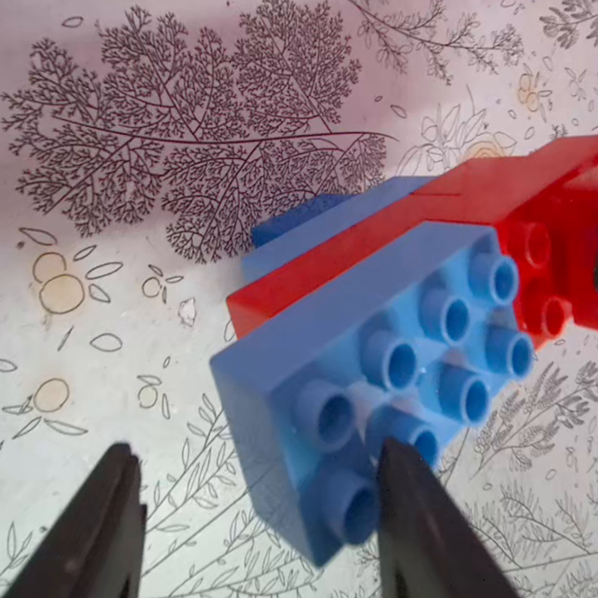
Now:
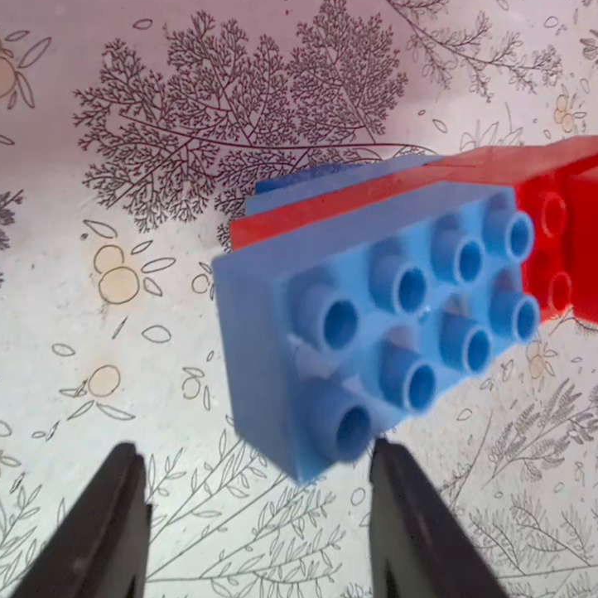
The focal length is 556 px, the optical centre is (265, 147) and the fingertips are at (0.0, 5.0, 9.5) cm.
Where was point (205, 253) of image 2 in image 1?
[155, 254]
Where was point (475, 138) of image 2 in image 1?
[436, 122]
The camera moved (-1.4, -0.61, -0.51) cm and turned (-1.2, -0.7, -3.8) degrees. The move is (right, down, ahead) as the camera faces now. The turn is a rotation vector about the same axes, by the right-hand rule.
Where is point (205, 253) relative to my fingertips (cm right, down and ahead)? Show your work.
Same point in image 1: (155, 254)
Lens distortion: small
With the camera's turn undone = (155, 254) rotated by (1.2, 0.7, 3.8) degrees = (156, 234)
Parallax in x = 156 − 205 = -49 px
Pixels from centre = 156 − 265 = -109 px
Depth = (focal length × move right − pixels from centre × move ahead) ÷ parallax = (556 × (-1.4) − (-109) × (-0.51)) ÷ (-49) = (-778.4 − 55.59) ÷ (-49) = -833.99 ÷ (-49) = 17.0 cm
Right of the camera ≈ -1.8 cm
Down from the camera ≈ 3.0 cm
From the fingertips = (right, down, depth) − fingertips = (-1.8, 3.0, 17.0) − (0.0, 5.0, 9.5) = (-1.8, -2.0, 7.5) cm
Is that point where the fingertips would close? no
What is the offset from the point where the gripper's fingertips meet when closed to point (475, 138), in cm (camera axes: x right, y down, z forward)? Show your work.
Same point in image 1: (436, 122)
Lens distortion: small
With the camera's turn undone = (436, 122) rotated by (1.2, 0.7, 3.8) degrees = (445, 122)
Parallax in x = 445 − 475 = -30 px
Pixels from centre = 445 − 265 = 180 px
Depth = (focal length × move right − pixels from centre × move ahead) ÷ parallax = (556 × (-1.4) − 180 × (-0.51)) ÷ (-30) = (-778.4 − (-91.8)) ÷ (-30) = -686.6 ÷ (-30) = 22.9 cm
Right of the camera = (x − centre x) × depth ÷ focal length = (475 − 265) × 22.9 ÷ 556 = 8.6 cm
Down from the camera = (y − centre y) × depth ÷ focal length = (138 − 147) × 22.9 ÷ 556 = -0.4 cm
From the fingertips = (right, down, depth) − fingertips = (8.6, -0.4, 22.9) − (0.0, 5.0, 9.5) = (8.6, -5.4, 13.4) cm
Is that point where the fingertips would close? no
